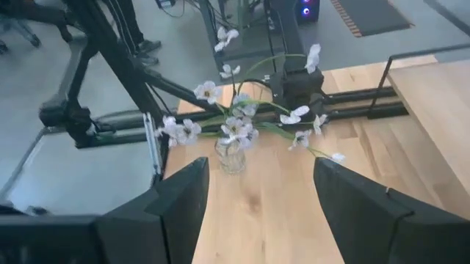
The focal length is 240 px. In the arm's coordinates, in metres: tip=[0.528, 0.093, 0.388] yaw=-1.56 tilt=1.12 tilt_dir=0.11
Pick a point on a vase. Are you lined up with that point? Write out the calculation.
Vase: pixel (232, 167)
Going straight down, the gripper lands: below the picture
Gap right in the picture ≈ -0.087 m
Gap up in the picture ≈ 0.250 m
Picture right, in the arm's axes = (cos(yaw), sin(yaw)) = (cos(-1.56), sin(-1.56)) = (0.011, -1.000)
Picture up, in the arm's axes = (-sin(yaw), cos(yaw)) = (1.000, 0.011)
Move = gap right * picture right + gap up * picture up = -0.087 * (0.011, -1.000) + 0.250 * (1.000, 0.011) = (0.249, 0.090) m
Goal = tip + move = (0.528, 0.093) + (0.249, 0.090) = (0.777, 0.183) m
Distance to move = sqrt(0.249^2 + 0.090^2) = 0.265 m
Lined up (within 0.02 m)? 0.265 >= 0.02, so no
